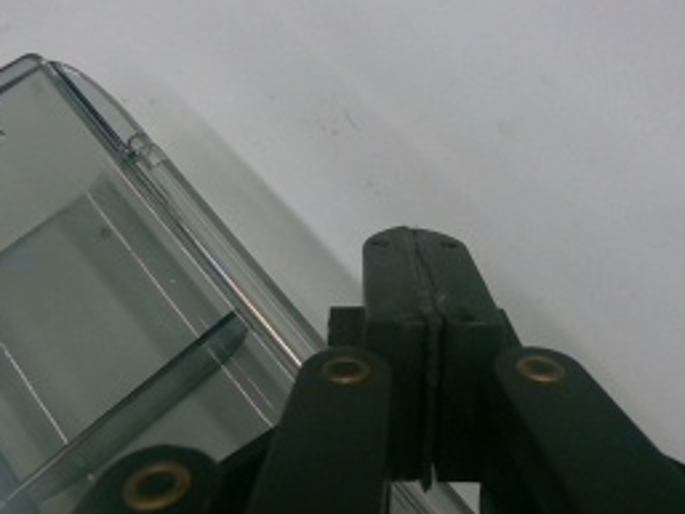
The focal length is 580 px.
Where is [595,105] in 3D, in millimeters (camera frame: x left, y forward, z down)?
(-72, 162, -43)

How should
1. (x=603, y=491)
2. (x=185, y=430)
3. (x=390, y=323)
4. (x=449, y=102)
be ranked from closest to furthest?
(x=603, y=491) → (x=390, y=323) → (x=185, y=430) → (x=449, y=102)

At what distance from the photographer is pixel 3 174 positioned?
0.13 meters

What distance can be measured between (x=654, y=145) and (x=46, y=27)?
0.18 metres

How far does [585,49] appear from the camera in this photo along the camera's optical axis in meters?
0.17

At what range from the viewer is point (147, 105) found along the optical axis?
16.4 cm

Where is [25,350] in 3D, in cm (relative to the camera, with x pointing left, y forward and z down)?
(7.8, 14.5, 2.3)

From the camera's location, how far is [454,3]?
0.17m

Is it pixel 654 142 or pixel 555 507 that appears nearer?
pixel 555 507

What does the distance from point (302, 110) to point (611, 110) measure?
8.8 cm

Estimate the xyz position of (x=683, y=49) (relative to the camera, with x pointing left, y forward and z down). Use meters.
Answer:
(-0.101, 0.167, -0.062)

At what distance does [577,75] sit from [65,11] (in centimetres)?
15.3

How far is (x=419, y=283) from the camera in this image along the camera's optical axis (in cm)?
8.9

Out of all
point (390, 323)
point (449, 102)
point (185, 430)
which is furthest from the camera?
point (449, 102)

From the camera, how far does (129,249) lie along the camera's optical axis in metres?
0.15

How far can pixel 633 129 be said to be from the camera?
15.9cm

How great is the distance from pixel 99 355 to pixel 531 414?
0.374 ft

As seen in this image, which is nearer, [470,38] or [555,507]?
[555,507]

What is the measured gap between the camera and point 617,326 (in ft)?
0.47

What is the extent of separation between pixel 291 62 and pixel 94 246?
7.5 centimetres

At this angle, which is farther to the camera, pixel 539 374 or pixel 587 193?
pixel 587 193

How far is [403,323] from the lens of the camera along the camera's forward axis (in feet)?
0.26

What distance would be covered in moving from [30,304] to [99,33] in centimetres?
8.2
